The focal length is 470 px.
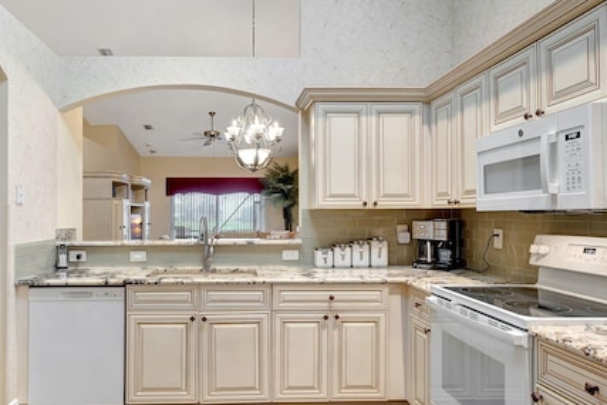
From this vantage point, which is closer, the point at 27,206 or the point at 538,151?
the point at 538,151

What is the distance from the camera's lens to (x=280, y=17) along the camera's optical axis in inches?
185

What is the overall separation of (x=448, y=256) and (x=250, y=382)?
1.59m

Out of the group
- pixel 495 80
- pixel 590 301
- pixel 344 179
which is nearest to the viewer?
pixel 590 301

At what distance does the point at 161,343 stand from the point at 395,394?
58.9 inches

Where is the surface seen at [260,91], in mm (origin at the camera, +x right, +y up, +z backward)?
(-331, 828, -3514)

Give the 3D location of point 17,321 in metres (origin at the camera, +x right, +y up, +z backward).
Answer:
(-1.76, -0.74, -2.68)

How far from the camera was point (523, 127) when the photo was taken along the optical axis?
2251 millimetres

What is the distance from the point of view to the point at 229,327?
9.43 feet

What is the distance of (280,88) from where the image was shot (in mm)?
3544

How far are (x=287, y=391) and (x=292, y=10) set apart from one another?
3.43m

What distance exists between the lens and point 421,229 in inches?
138

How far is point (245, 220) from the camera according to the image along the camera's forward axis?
10703 mm

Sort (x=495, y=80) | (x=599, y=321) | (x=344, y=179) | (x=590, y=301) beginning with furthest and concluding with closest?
(x=344, y=179), (x=495, y=80), (x=590, y=301), (x=599, y=321)

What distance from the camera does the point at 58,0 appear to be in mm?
4026

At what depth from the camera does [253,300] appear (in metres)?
2.90

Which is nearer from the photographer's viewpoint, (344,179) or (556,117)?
(556,117)

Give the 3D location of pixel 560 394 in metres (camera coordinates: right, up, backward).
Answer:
(0.84, -0.64, -1.66)

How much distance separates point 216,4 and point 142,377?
332cm

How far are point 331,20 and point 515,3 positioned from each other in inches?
48.0

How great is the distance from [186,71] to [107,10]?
1539mm

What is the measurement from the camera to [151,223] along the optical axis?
10.1 m

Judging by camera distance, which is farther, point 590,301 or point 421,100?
point 421,100
